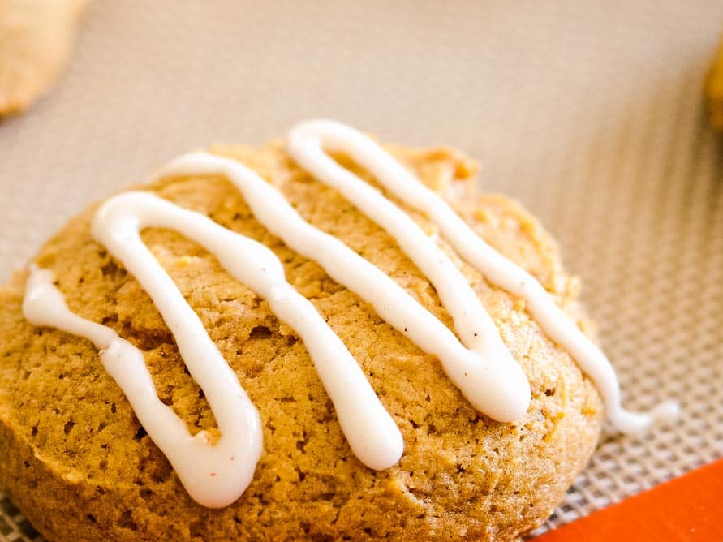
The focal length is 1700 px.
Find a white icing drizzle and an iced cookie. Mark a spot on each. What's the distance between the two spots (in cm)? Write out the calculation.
White icing drizzle: at (329, 354), depth ≈ 16.7 cm
Iced cookie: at (295, 375), depth ≈ 16.8 cm
Difference across the image ≈ 0.4 cm
Depth difference = 16.8 - 16.7 = 0.1 cm
Total distance = sqrt(difference across the image^2 + depth difference^2) = sqrt(0.4^2 + 0.1^2) = 0.4 cm
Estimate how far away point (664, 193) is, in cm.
22.4
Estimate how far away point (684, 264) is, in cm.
21.4
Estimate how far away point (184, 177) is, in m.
0.191
